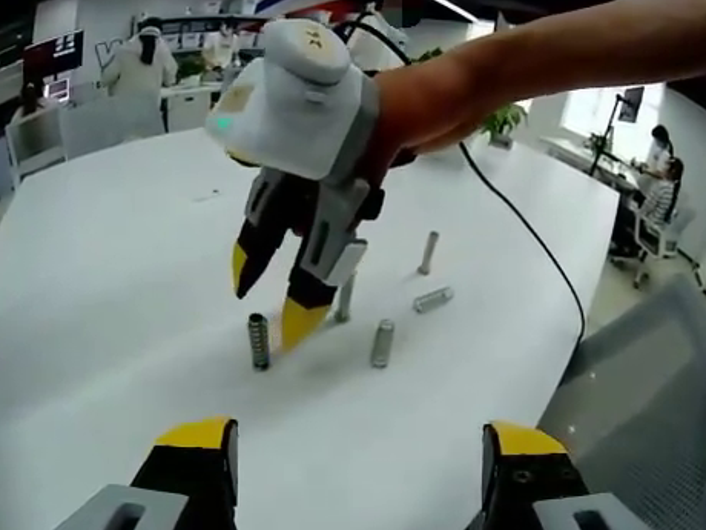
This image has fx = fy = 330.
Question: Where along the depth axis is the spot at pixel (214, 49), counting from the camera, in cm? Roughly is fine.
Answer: It's about 317 centimeters away.

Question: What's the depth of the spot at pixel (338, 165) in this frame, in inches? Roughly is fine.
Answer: 7 inches.

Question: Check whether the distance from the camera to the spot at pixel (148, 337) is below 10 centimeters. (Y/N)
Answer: N

